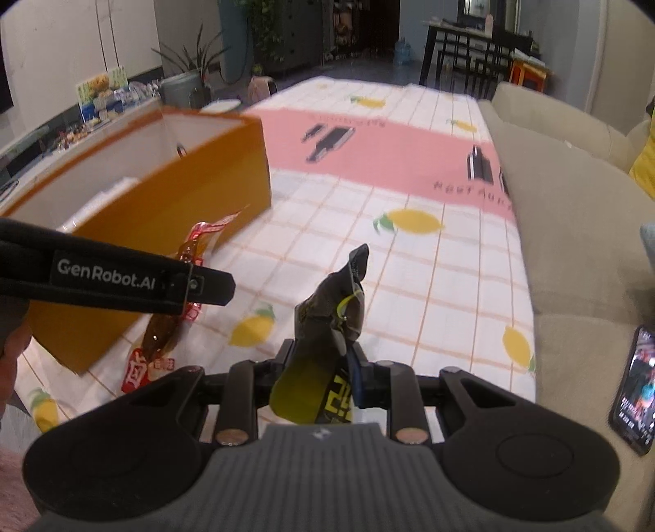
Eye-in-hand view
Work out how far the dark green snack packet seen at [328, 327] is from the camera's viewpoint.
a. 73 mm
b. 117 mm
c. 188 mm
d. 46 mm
b
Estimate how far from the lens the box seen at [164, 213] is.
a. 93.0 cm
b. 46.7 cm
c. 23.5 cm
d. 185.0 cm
c
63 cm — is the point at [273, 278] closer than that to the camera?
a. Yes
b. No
a
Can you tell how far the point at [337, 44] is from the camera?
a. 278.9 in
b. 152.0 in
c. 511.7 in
b
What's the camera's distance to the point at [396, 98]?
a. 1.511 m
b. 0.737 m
b
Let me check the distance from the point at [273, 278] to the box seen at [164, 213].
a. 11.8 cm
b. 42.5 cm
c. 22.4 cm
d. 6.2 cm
a
